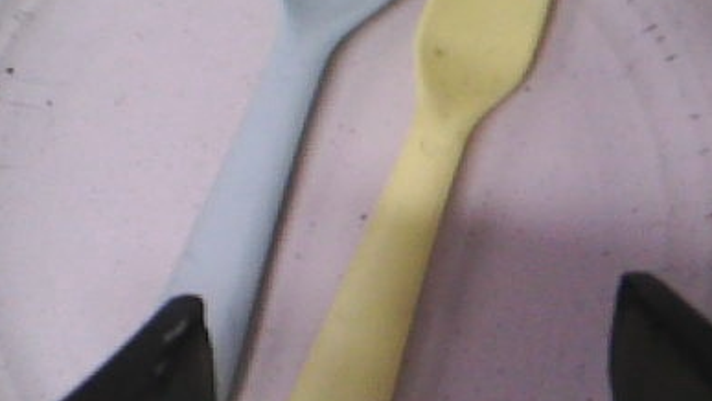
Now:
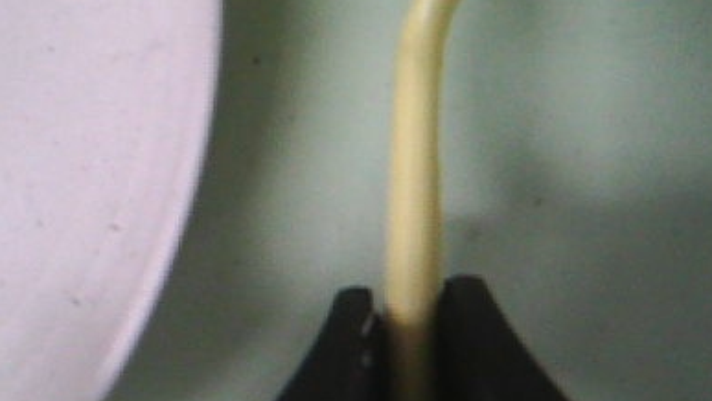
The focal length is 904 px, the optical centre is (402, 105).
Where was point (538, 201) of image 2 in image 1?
out of view
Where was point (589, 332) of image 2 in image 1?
out of view
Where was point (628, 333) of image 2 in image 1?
out of view
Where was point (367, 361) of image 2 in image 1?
on the gripper
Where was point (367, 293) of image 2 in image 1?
on the gripper
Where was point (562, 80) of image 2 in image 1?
out of view
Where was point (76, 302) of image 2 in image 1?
out of view
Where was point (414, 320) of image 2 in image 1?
on the gripper
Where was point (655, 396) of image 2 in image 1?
out of view
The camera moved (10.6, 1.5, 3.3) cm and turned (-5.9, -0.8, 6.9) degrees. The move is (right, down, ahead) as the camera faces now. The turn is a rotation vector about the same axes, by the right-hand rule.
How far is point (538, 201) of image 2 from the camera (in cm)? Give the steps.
In image 1: out of view, so can't triangulate
Depth ≈ 14.3 cm
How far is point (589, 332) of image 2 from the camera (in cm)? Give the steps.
In image 1: out of view, so can't triangulate
Depth ≈ 14.0 cm
